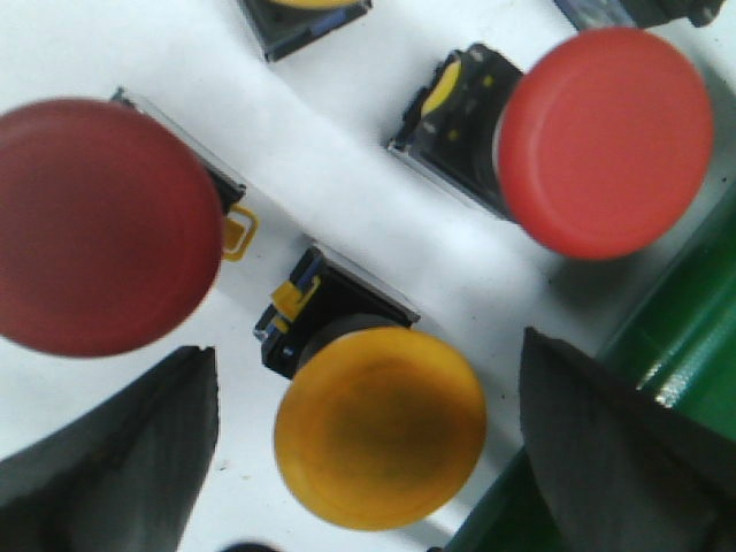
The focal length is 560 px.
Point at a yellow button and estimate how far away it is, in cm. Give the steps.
Position in the image: (380, 437)
Edge pixels: (275, 428), (484, 428)
Size in the image = 484 - 275 = 209 px
Actual size: about 3.7 cm
Depth = focal length * actual size / size in the image = 560 * 3.7 / 209 = 9.9 cm
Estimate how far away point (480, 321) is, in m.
0.182
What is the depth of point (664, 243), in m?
0.188
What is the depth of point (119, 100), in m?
0.128
